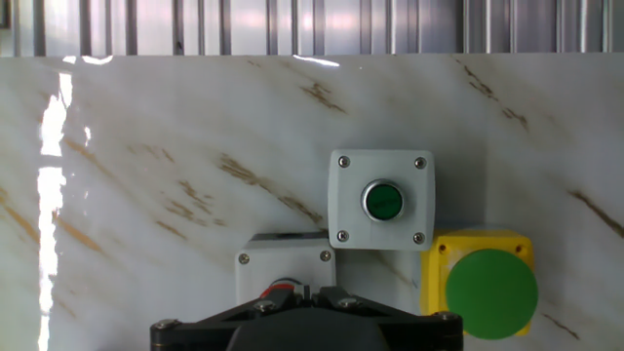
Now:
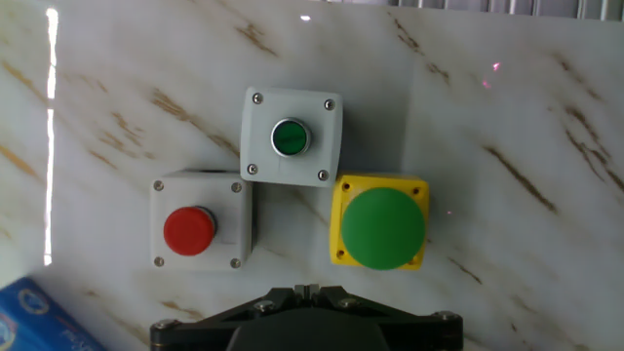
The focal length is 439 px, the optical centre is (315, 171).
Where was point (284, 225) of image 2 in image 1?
[363, 288]
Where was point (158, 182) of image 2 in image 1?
[243, 255]
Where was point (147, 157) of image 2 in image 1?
[217, 225]
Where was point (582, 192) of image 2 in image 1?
out of view
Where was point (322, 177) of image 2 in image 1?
[417, 241]
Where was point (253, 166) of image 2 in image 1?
[343, 232]
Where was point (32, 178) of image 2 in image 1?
[97, 253]
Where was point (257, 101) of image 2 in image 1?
[344, 165]
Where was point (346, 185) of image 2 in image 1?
[442, 247]
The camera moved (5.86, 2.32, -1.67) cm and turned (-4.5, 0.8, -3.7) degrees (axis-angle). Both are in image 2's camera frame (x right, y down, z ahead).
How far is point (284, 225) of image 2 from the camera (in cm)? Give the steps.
Same point in image 1: (363, 288)
Lens distortion: small
With the camera's turn undone = (363, 288) rotated by (4.5, -0.8, 3.7) degrees = (350, 254)
Shift in x = 350 - 284 = 66 px
Pixels from centre = 350 - 315 = 35 px
Depth = (focal length * move right - pixels from centre * move ahead) / shift = (439 * 5.86 - 35 * (-1.67)) / 66 = (2572.54 - (-58.45)) / 66 = 2630.99 / 66 = 39.9 cm
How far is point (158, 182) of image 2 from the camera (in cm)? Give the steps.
Same point in image 1: (243, 255)
Lens distortion: small
With the camera's turn undone = (243, 255) rotated by (4.5, -0.8, 3.7) degrees = (233, 215)
Shift in x = 233 - 158 = 75 px
Pixels from centre = 233 - 315 = -82 px
Depth = (focal length * move right - pixels from centre * move ahead) / shift = (439 * 5.86 - (-82) * (-1.67)) / 75 = (2572.54 - 136.94) / 75 = 2435.6 / 75 = 32.5 cm
